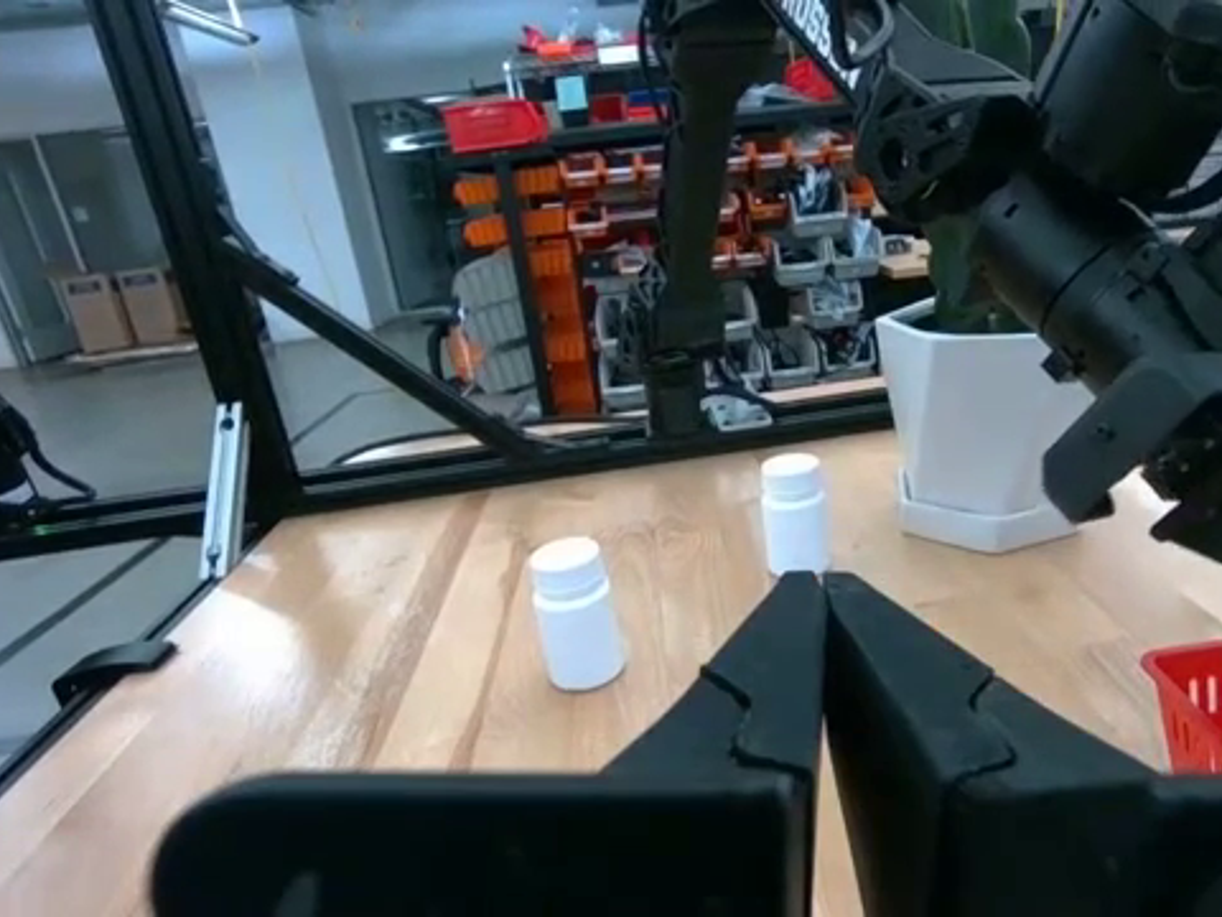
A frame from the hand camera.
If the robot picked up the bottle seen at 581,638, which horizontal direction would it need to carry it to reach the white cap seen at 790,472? right
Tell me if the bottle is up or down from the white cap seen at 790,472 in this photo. down
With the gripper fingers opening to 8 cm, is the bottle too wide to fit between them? no
